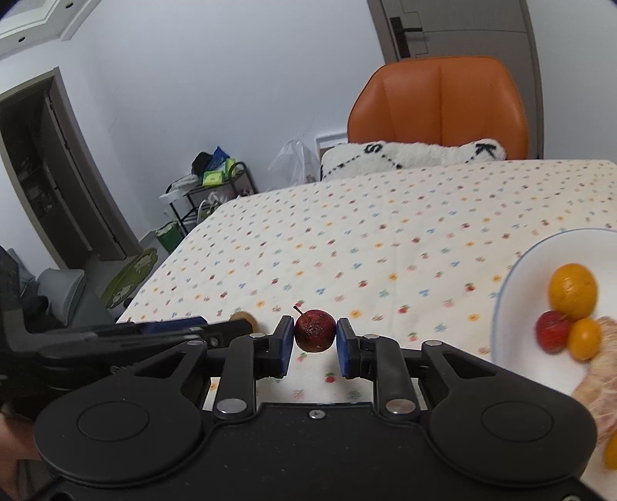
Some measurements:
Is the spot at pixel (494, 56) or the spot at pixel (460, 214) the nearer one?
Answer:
the spot at pixel (460, 214)
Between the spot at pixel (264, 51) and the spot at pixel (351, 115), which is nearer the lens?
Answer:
the spot at pixel (351, 115)
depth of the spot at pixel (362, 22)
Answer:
approximately 111.3cm
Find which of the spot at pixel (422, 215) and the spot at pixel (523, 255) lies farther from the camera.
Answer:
the spot at pixel (422, 215)
